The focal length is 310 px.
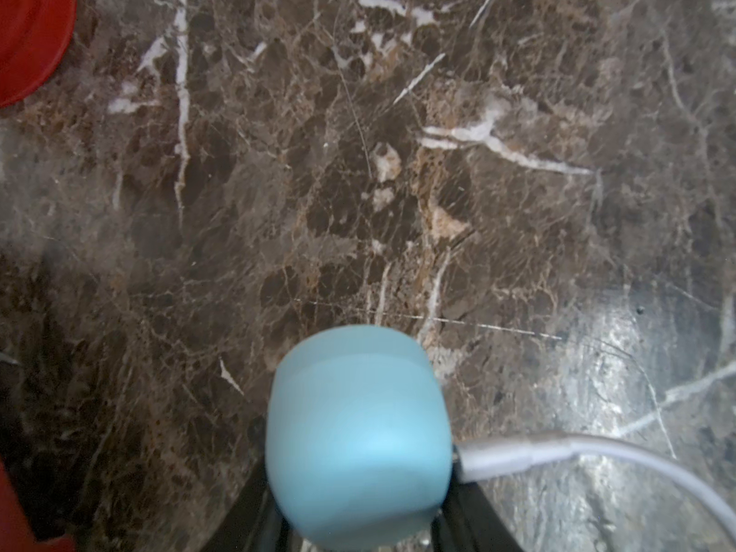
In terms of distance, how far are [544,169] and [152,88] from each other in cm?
18.7

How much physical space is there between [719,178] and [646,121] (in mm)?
34

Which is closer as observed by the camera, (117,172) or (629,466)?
(629,466)

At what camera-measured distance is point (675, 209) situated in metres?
0.125

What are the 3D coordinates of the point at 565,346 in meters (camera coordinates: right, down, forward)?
(0.077, 0.026, 0.123)

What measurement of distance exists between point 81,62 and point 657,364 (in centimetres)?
29.3

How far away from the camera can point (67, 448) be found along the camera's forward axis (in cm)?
13.3

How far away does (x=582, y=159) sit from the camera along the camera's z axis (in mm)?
130

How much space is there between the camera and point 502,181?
0.132 m

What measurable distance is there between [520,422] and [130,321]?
0.172 metres

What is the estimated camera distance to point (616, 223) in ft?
0.415

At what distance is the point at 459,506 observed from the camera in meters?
0.066

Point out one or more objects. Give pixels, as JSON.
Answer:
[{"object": "light blue rounded case", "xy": [359, 440]}, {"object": "white cable", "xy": [590, 444]}]

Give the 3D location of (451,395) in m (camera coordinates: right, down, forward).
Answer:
(0.033, 0.045, 0.124)

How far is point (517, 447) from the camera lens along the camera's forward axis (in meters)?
0.071

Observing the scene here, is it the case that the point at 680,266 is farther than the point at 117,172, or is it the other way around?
the point at 117,172

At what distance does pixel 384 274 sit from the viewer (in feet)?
0.431
